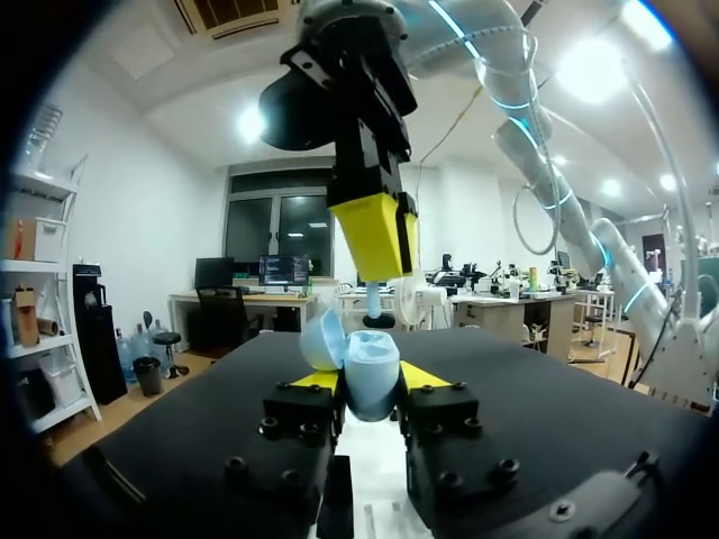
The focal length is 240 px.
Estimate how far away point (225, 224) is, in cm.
266.8
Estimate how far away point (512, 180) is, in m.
2.750
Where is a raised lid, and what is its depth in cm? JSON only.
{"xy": [320, 337], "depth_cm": 10.9}
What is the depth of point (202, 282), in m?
2.064
